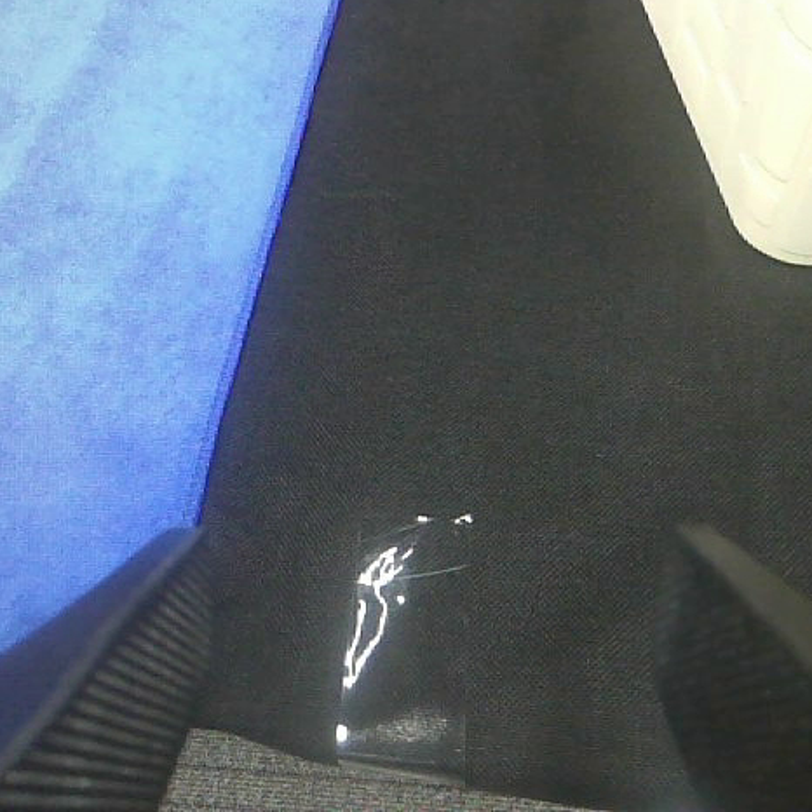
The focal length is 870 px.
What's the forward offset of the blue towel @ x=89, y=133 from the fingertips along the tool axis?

40.1 cm.

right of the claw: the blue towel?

no

